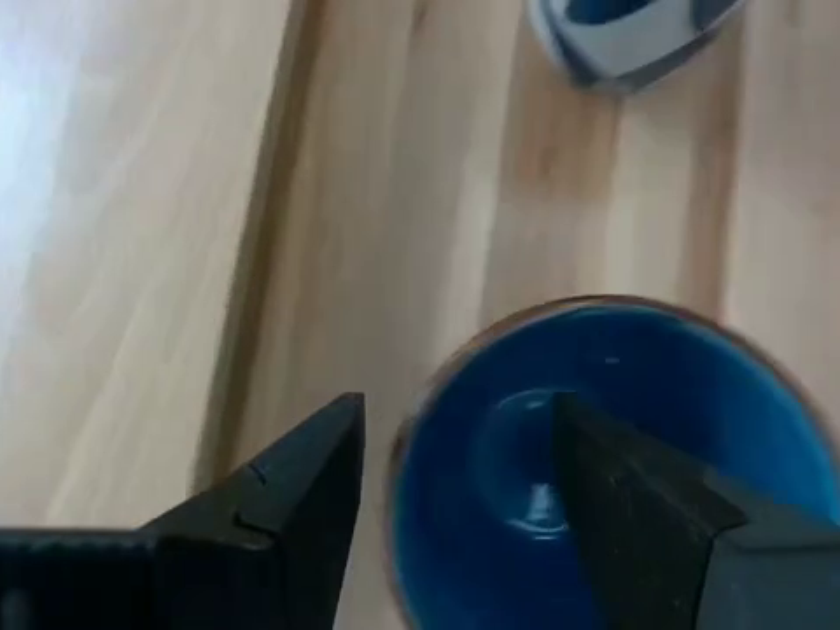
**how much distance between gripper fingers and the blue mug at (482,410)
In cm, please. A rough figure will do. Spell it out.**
Eight centimetres

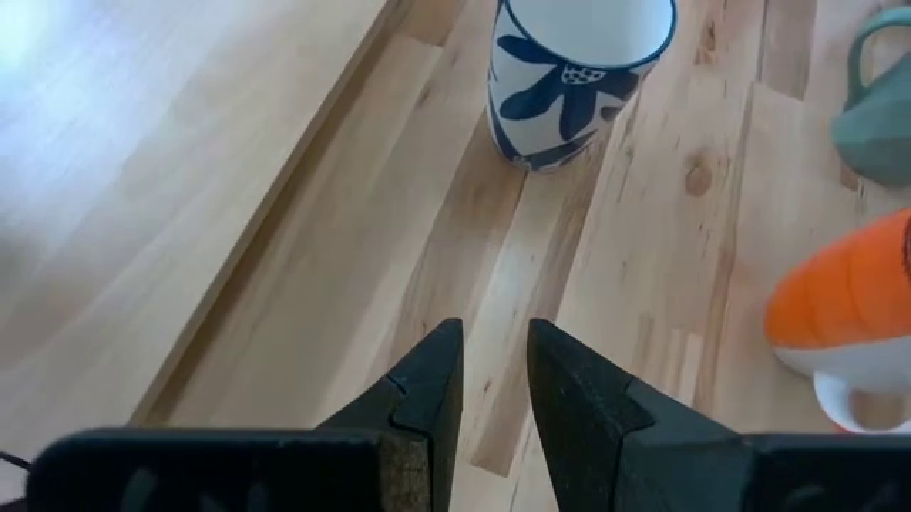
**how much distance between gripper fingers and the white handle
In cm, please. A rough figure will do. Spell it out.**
Twenty-two centimetres

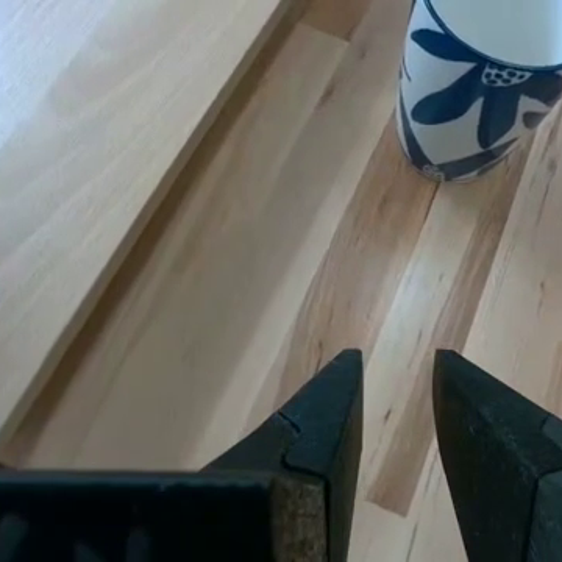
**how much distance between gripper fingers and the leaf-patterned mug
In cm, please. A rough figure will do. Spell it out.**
Fifteen centimetres

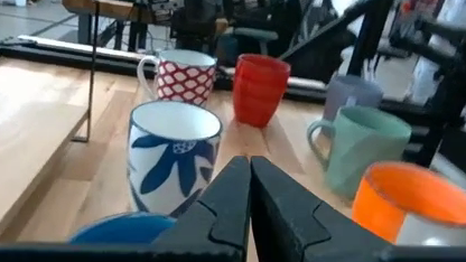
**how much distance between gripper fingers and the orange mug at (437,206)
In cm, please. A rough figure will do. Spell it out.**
Twenty-eight centimetres

